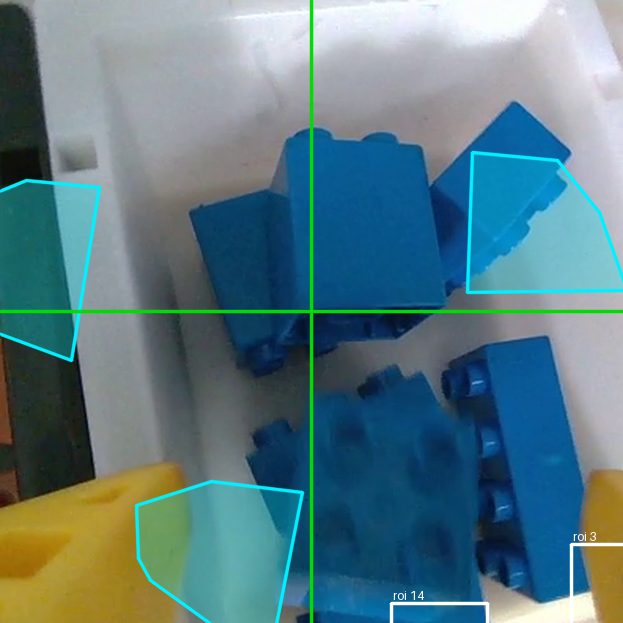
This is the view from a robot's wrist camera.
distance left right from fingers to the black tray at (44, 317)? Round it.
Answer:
Left by 6 centimeters
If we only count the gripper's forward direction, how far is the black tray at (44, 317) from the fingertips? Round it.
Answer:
2 centimeters
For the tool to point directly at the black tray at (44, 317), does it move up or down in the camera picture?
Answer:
Up
